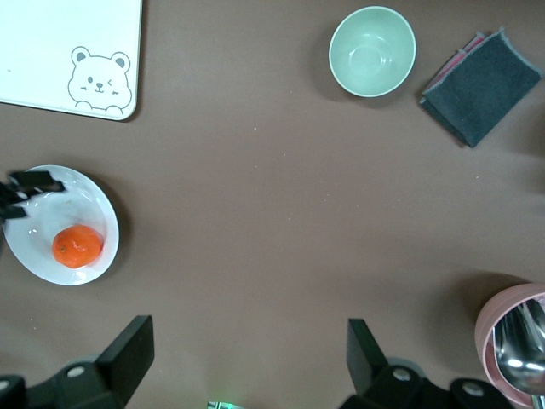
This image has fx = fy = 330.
### Would you say the plate lies more than 100 centimeters from where the camera is? Return a boolean.
False

### From where the camera stands, is the spot at column 192, row 29 or the spot at column 288, row 356 closer? Reply in plain English.
Should be the spot at column 192, row 29.

